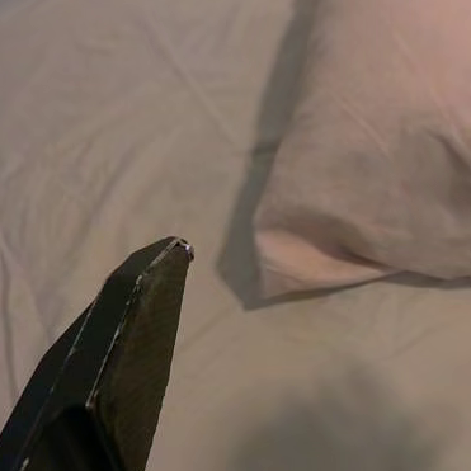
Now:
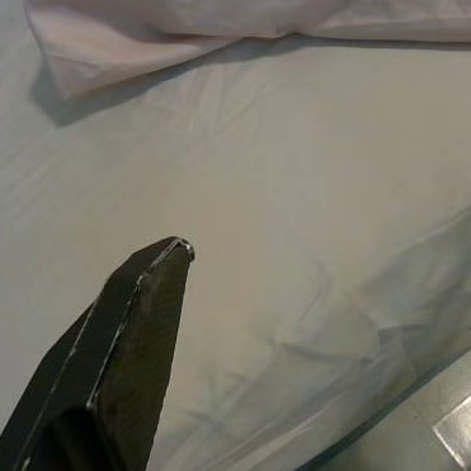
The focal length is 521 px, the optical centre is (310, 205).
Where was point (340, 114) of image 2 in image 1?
out of view
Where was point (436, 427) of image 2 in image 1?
out of view
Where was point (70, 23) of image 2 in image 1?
[286, 243]
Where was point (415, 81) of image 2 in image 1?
out of view
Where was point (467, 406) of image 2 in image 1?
out of view
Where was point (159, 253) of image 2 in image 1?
on the gripper
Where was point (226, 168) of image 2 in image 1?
[400, 390]
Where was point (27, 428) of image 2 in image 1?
on the gripper
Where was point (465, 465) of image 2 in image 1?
out of view
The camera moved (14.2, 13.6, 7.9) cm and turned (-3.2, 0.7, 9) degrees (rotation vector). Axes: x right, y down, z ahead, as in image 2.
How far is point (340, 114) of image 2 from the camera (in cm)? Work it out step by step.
In image 1: out of view, so can't triangulate
Depth by eye ≈ 34.1 cm
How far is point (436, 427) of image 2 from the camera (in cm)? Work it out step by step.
In image 1: out of view, so can't triangulate
Depth by eye ≈ 66.1 cm
